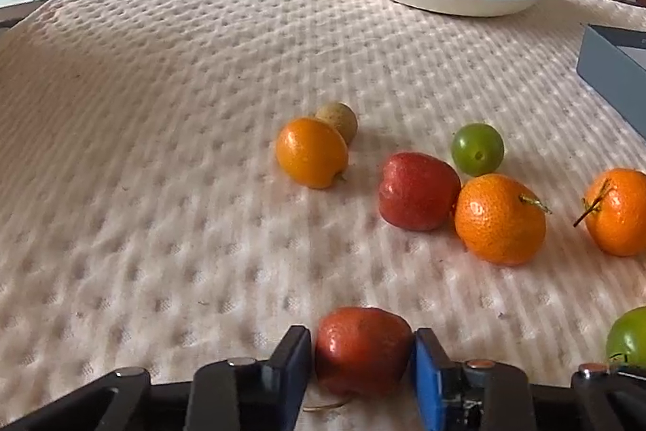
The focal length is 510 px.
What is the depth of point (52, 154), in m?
0.241
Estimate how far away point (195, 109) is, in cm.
28.5
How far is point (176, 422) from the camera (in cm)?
9.4
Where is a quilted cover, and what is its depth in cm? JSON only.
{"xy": [126, 177], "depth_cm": 23.4}
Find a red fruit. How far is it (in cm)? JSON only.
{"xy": [361, 358], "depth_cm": 14.1}
